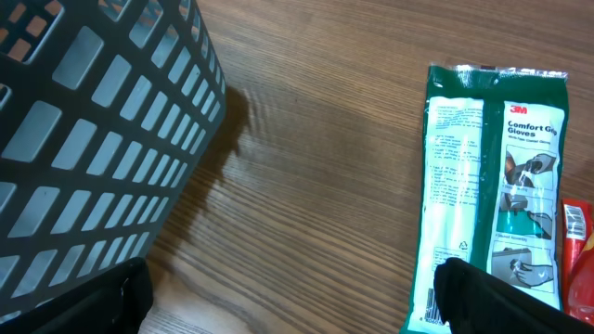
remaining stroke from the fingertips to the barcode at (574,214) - 17.0 cm
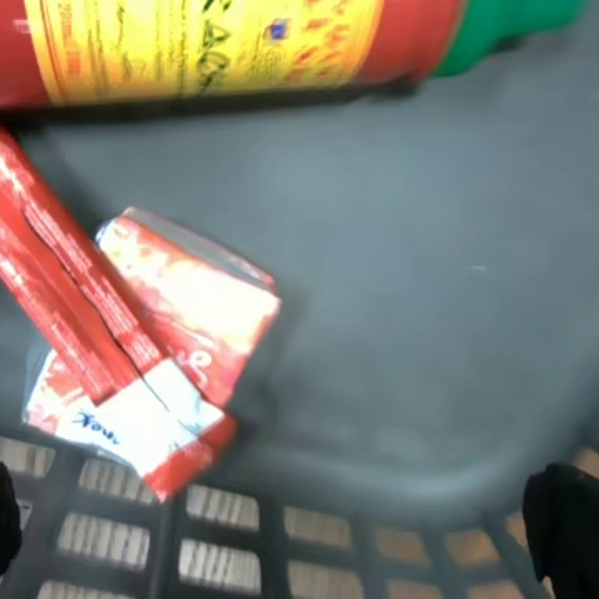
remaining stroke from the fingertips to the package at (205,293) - 7.1 cm
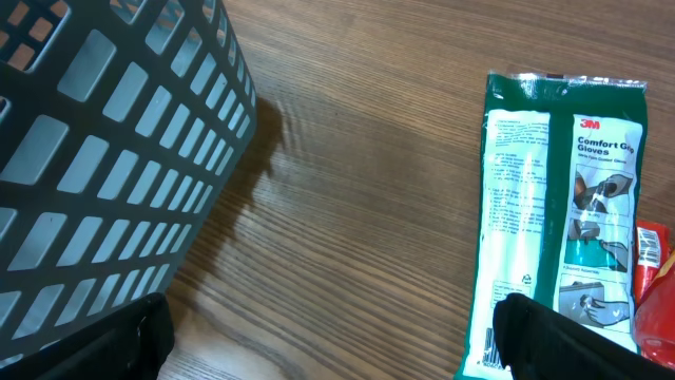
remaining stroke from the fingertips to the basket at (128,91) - 8.3 cm
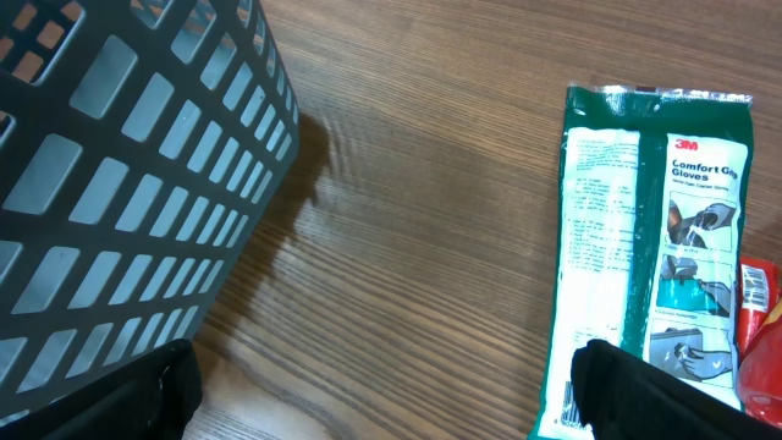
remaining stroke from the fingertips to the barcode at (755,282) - 16.4 cm
